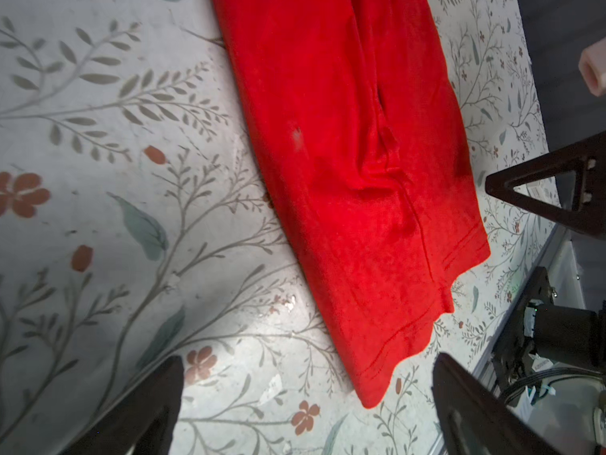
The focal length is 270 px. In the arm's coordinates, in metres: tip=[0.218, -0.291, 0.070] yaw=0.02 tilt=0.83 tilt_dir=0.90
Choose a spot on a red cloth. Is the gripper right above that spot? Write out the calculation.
Red cloth: pixel (353, 112)
Spot straight below the gripper: (242, 334)
Offset right in the picture: about 0.075 m
Offset up in the picture: about 0.132 m
Picture right, in the arm's axes = (cos(yaw), sin(yaw)) = (cos(0.02), sin(0.02)) = (1.000, 0.020)
Picture up, in the arm's axes = (-sin(yaw), cos(yaw)) = (-0.020, 1.000)
Move = offset right * picture right + offset up * picture up = 0.075 * (1.000, 0.020) + 0.132 * (-0.020, 1.000) = (0.072, 0.134) m
Goal = tip + move = (0.218, -0.291) + (0.072, 0.134) = (0.290, -0.157) m
Length of the move = sqrt(0.072^2 + 0.134^2) = 0.152 m
Lined up (within 0.02 m)? 0.152 >= 0.02, so no
